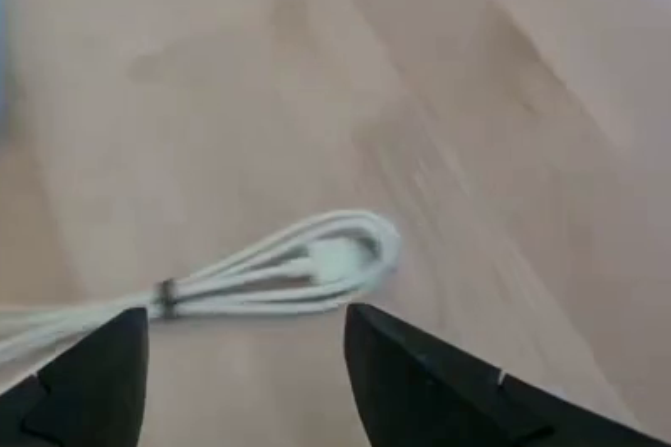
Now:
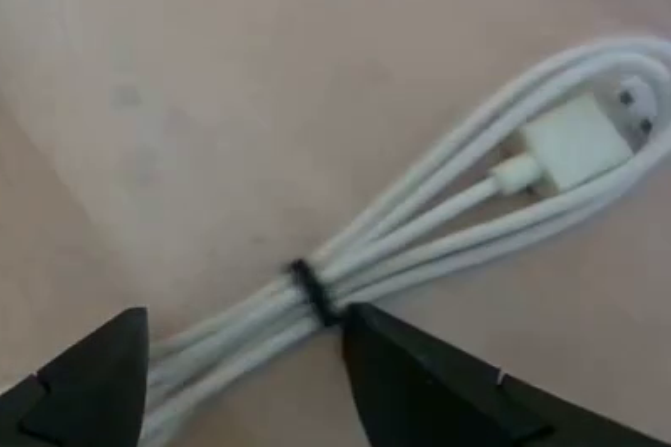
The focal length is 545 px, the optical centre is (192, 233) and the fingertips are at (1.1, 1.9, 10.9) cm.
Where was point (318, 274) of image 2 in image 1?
[176, 290]
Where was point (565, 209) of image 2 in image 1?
[318, 293]
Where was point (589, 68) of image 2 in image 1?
[345, 224]
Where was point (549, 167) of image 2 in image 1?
[316, 269]
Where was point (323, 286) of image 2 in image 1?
[175, 297]
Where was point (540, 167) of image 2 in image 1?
[312, 267]
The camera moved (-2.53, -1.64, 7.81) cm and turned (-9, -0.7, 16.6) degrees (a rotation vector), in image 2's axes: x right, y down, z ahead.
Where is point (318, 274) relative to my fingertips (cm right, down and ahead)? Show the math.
In image 1: (176, 290)
Lens distortion: small
Without the rotation = (176, 290) rotated by (9, 0.7, -16.6) degrees = (187, 207)
Parallax in x = 187 - 318 = -131 px
Pixels from centre = 187 - 192 = -5 px
Depth = (focal length * move right - pixels from centre * move ahead) / parallax = (545 * (-2.53) - (-5) * 7.81) / (-131) = (-1378.85 - (-39.05)) / (-131) = -1339.8 / (-131) = 10.2 cm
Right of the camera = (x - centre x) * depth / focal length = (318 - 192) * 10.2 / 545 = 2.4 cm
Down from the camera = (y - centre y) * depth / focal length = (274 - 233) * 10.2 / 545 = 0.8 cm
From the fingertips = (right, down, depth) - fingertips = (2.4, 0.8, 10.2) - (1.1, 1.9, 10.9) = (1.3, -1.1, -0.7) cm
Between the fingers? maybe
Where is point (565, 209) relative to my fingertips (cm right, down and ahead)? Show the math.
In image 1: (318, 293)
Lens distortion: small
Without the rotation = (318, 293) rotated by (9, 0.7, -16.6) degrees = (325, 169)
Parallax in x = 325 - 565 = -240 px
Pixels from centre = 325 - 192 = 133 px
Depth = (focal length * move right - pixels from centre * move ahead) / parallax = (545 * (-2.53) - 133 * 7.81) / (-240) = (-1378.85 - 1038.73) / (-240) = -2417.58 / (-240) = 10.1 cm
Right of the camera = (x - centre x) * depth / focal length = (565 - 192) * 10.1 / 545 = 6.9 cm
Down from the camera = (y - centre y) * depth / focal length = (209 - 233) * 10.1 / 545 = -0.4 cm
From the fingertips = (right, down, depth) - fingertips = (6.9, -0.4, 10.1) - (1.1, 1.9, 10.9) = (5.8, -2.3, -0.8) cm
Between the fingers? no
